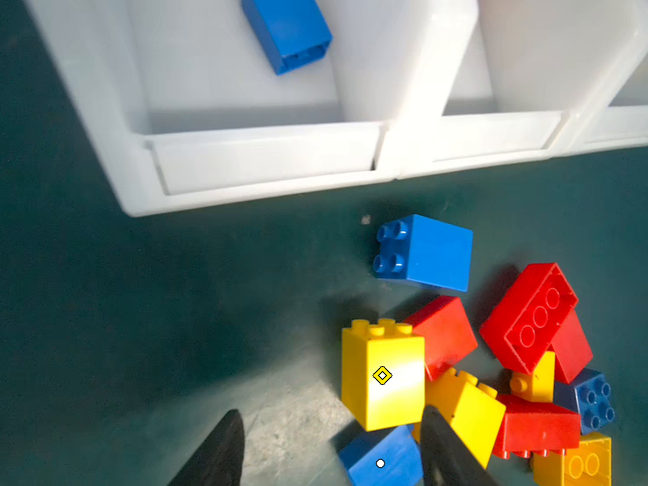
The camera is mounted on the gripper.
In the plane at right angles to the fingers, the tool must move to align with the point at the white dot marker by 2.6 cm right and 7.8 cm down.
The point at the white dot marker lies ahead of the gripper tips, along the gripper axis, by 2.7 cm.
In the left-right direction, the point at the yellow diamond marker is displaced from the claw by 2.5 cm right.
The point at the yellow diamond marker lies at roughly 14.0 cm from the camera.
